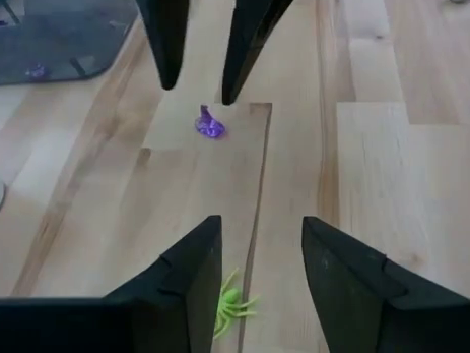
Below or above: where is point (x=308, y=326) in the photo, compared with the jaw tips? Below
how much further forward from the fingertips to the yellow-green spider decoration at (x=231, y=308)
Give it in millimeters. Roughly 28 mm
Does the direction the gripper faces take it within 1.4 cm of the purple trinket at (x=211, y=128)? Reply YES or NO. NO
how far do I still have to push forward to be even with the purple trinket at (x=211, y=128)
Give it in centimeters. Roughly 12.6 cm
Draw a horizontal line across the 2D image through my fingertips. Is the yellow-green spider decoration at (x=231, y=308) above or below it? Below
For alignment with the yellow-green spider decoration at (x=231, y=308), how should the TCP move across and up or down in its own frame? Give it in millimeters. Left 11 mm / down 59 mm
